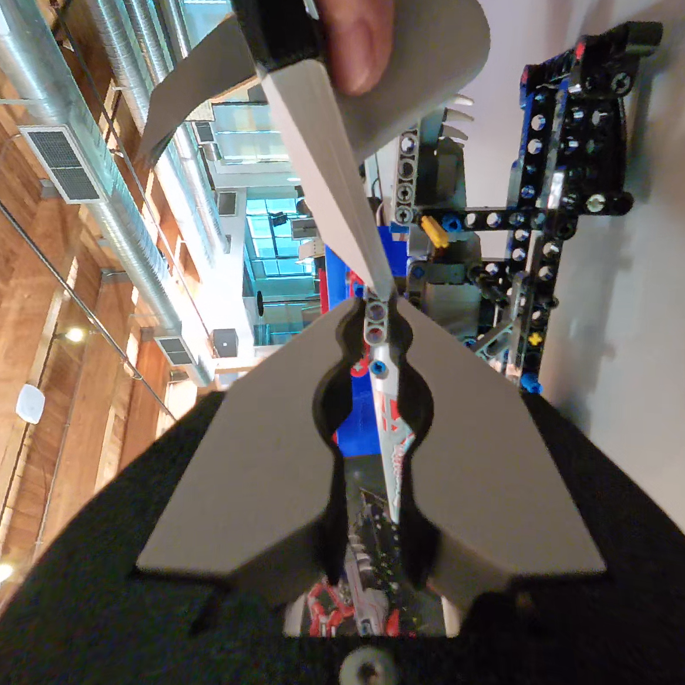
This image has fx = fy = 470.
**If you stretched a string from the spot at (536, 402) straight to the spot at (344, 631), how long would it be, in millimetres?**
approximately 332 mm

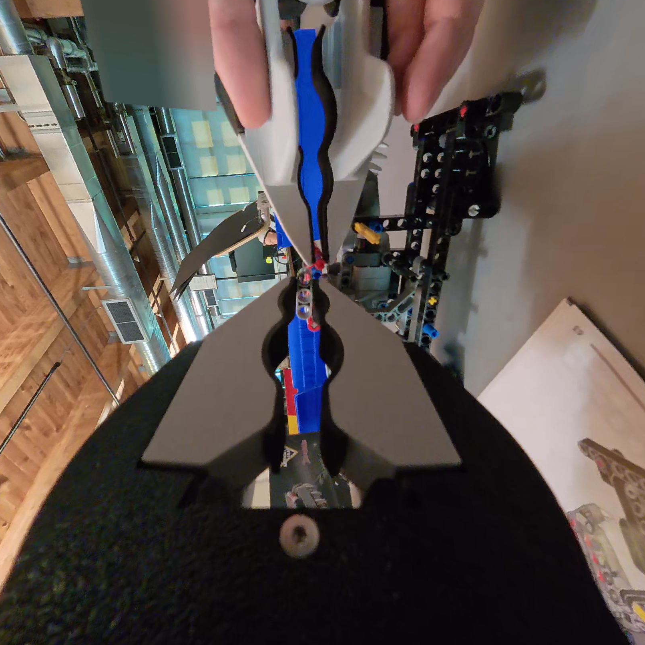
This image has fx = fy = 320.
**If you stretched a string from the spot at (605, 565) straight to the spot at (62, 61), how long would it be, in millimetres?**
approximately 4509 mm

